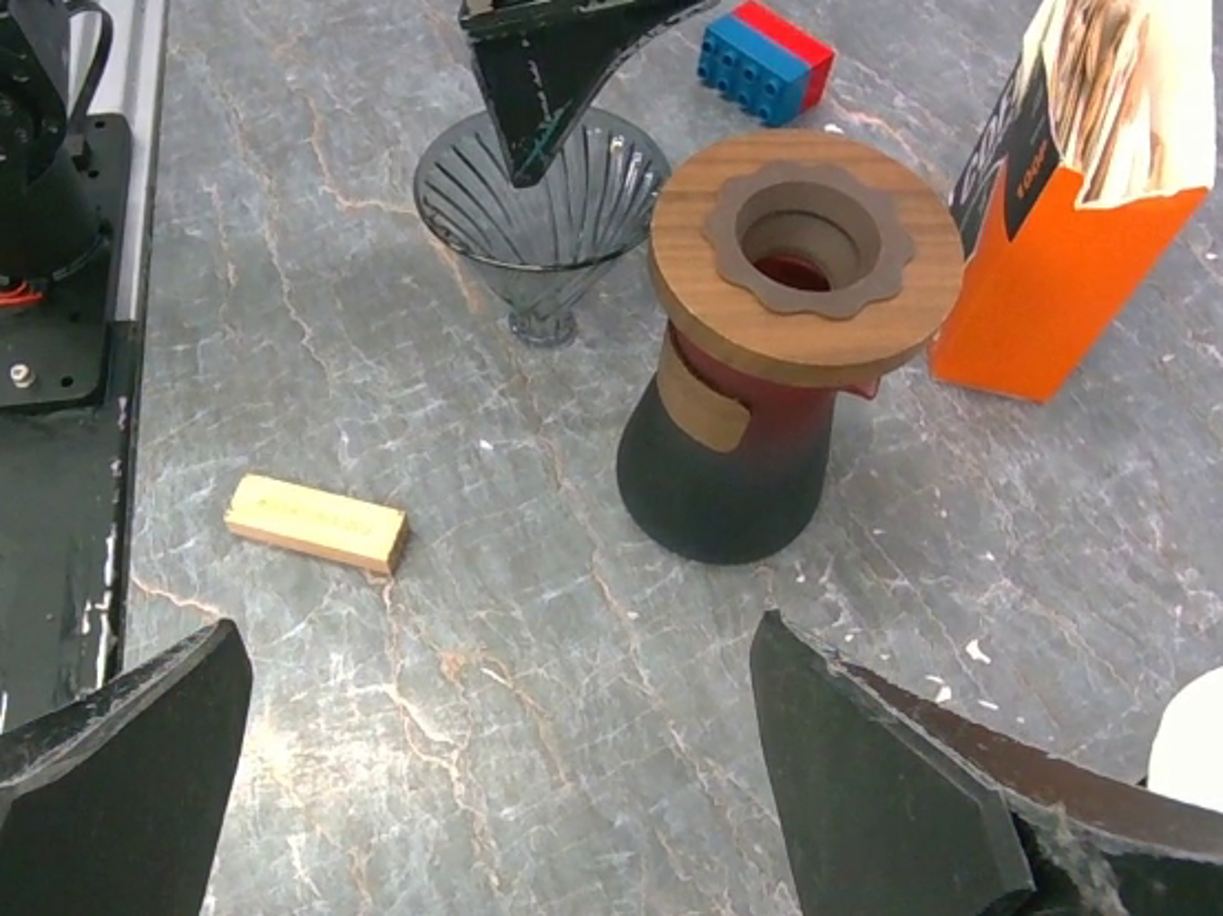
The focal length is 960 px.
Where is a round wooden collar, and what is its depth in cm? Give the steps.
Position in the image: (803, 337)
Edges: (650, 234), (958, 282)
Size in pixels = √((958 − 650)² + (282 − 234)²) = 312 px
True size ≈ 9.7 cm
Depth = focal length × true size / size in pixels = 960 × 9.7 / 312 = 29.8 cm
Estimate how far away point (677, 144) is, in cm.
53.5
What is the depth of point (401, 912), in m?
0.348
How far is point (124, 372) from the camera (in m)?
0.461
